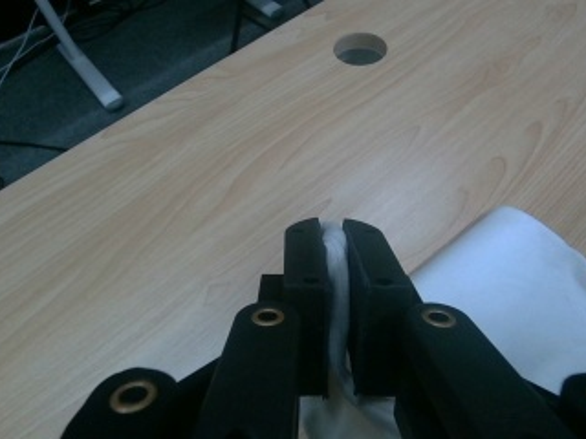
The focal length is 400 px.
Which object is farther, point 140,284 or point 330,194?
point 330,194

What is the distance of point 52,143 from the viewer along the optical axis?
1.36 metres

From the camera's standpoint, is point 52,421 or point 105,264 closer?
point 52,421

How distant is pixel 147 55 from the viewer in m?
1.57

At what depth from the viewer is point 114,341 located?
0.801 ft

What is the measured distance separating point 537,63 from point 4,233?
454 mm

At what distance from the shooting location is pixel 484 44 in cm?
36.0

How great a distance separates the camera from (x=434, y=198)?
0.28 m

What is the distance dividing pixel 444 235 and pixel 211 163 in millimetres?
180

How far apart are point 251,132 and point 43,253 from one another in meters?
0.18

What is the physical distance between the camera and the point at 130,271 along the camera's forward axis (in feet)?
0.88

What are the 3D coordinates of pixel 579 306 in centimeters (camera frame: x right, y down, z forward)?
(15.2, 4.6, 21.0)

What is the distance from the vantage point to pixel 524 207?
0.27 metres

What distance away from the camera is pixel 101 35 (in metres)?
1.67

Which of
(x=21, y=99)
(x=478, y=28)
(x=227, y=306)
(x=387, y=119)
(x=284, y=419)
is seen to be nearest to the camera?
(x=284, y=419)

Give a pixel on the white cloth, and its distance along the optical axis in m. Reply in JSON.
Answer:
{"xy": [544, 302], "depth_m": 0.214}

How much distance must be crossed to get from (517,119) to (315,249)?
0.29 m

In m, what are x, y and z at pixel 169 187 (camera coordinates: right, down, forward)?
(-0.095, -0.025, 0.304)
